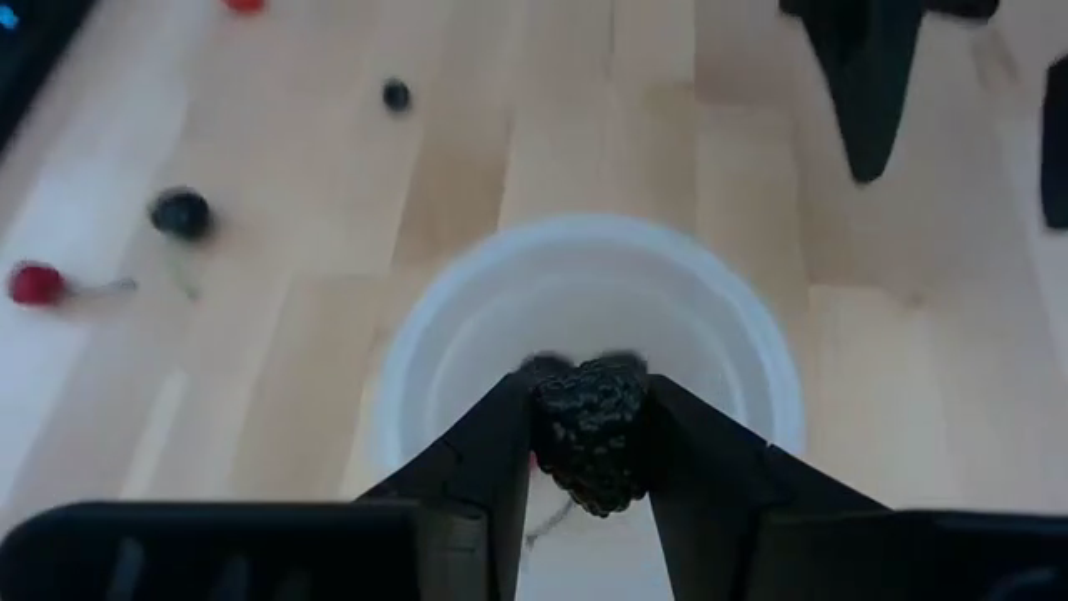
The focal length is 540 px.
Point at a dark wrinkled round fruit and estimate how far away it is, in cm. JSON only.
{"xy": [588, 398], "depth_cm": 9.2}
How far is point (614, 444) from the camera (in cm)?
9.0
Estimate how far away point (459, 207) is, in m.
0.26
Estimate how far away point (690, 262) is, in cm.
15.2
